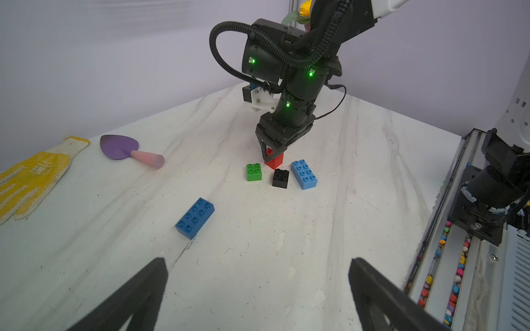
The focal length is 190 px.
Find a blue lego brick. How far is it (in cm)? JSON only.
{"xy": [199, 213], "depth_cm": 33.2}
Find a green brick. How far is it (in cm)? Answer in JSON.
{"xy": [252, 168], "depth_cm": 41.8}
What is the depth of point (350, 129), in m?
0.567
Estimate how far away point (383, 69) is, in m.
0.671
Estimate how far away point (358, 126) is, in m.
0.578
